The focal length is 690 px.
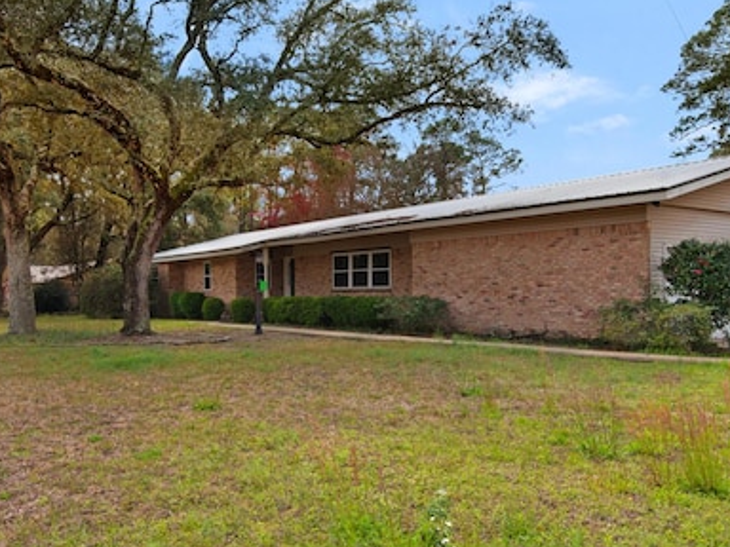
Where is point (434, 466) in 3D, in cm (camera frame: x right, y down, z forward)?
(47, 134, 489)

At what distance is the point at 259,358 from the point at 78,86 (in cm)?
653

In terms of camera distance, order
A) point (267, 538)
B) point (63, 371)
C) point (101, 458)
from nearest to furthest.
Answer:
point (267, 538) < point (101, 458) < point (63, 371)

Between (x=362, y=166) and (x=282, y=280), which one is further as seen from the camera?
(x=362, y=166)

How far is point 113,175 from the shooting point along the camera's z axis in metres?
20.8

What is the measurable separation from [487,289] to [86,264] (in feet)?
89.3

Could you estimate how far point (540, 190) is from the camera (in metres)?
17.1

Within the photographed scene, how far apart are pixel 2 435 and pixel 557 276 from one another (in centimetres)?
1093

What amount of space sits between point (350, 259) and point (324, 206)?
63.1ft

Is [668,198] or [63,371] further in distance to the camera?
[668,198]

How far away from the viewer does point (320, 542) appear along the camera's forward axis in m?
3.66

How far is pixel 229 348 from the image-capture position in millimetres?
13062

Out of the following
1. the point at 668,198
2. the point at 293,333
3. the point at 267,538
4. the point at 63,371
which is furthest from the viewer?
the point at 293,333

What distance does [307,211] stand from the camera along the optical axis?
39.0 meters

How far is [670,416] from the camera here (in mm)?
5566

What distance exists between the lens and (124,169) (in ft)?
62.3

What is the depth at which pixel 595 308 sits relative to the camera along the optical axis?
13.5 m

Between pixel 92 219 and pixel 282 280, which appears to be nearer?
pixel 282 280

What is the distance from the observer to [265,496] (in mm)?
4331

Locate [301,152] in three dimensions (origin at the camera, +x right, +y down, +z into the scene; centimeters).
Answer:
(-160, -301, 1698)

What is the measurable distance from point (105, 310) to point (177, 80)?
1626 centimetres

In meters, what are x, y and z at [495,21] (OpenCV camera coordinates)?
(2.53, -4.94, 13.48)

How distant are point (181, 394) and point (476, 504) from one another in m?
4.71
